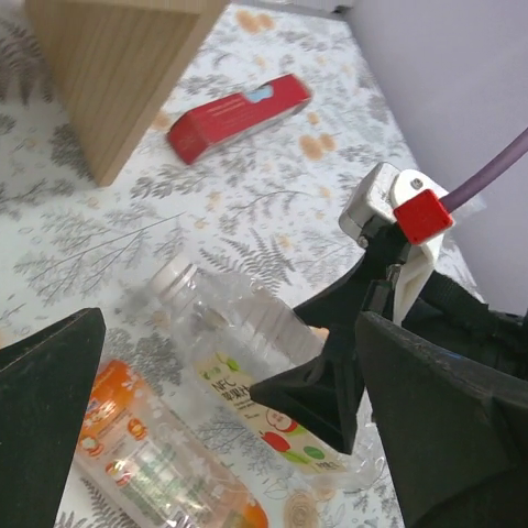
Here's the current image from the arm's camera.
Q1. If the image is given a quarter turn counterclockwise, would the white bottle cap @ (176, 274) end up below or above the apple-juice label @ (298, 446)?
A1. below

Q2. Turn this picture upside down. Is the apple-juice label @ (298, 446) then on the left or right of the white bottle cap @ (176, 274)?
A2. left

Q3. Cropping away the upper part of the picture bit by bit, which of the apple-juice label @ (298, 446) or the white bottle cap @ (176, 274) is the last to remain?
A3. the apple-juice label

